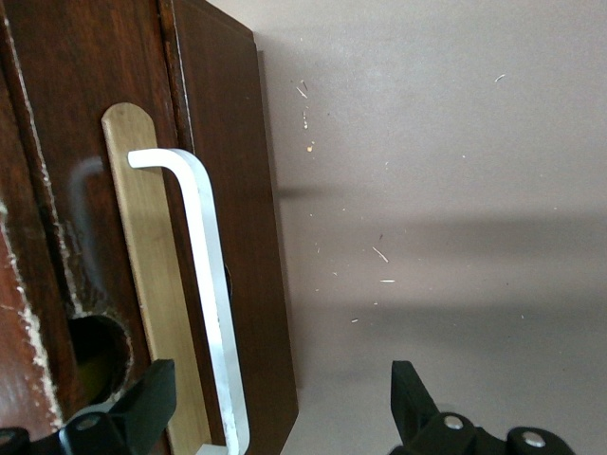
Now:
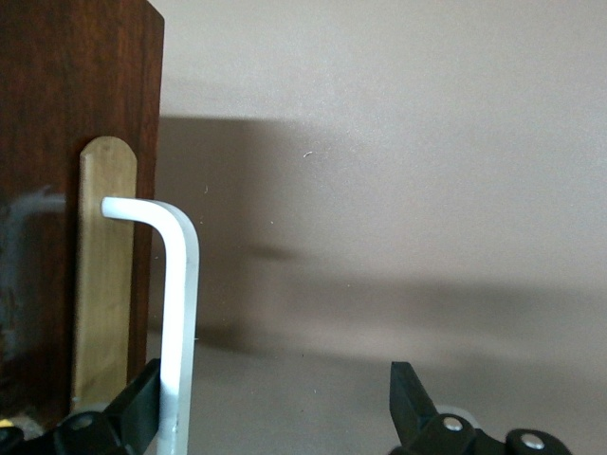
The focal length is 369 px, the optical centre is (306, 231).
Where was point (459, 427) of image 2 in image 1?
on the gripper
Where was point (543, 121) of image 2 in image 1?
out of view
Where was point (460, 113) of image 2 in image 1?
out of view
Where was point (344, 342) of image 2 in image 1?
[556, 267]
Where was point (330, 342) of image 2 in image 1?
[540, 268]
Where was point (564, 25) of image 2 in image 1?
out of view
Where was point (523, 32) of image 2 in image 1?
out of view
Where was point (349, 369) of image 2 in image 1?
[563, 292]
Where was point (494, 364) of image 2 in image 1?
out of view
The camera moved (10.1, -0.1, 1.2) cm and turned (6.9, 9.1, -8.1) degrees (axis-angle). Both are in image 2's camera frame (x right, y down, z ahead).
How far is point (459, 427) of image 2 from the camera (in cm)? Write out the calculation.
Match in image 1: it moves with the camera, so can't triangulate
Depth ~ 10.1 cm
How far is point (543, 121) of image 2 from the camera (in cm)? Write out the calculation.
Match in image 1: out of view, so can't triangulate
Depth ~ 23.5 cm
